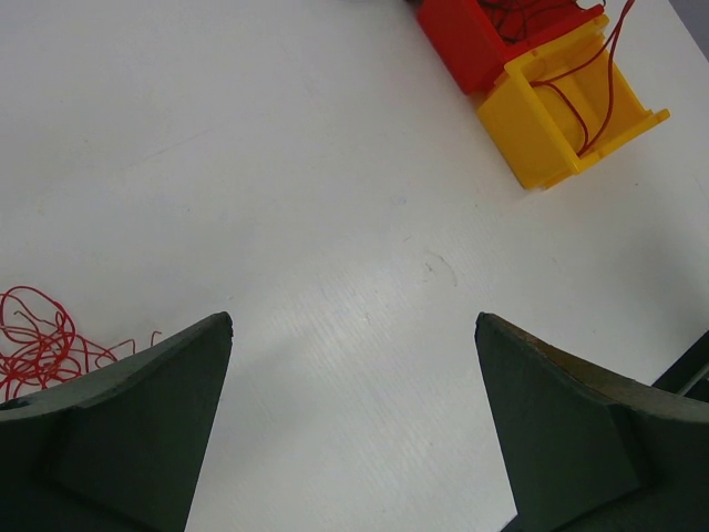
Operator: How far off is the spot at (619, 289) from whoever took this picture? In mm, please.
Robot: ~464 mm
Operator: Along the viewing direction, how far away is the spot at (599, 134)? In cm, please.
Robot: ~48.7 cm
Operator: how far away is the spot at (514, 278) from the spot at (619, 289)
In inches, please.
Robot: ~5.1 in
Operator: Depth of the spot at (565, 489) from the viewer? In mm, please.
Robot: ~86 mm
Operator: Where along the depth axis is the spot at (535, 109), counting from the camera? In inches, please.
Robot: ~15.0 in
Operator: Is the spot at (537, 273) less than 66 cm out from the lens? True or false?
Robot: true
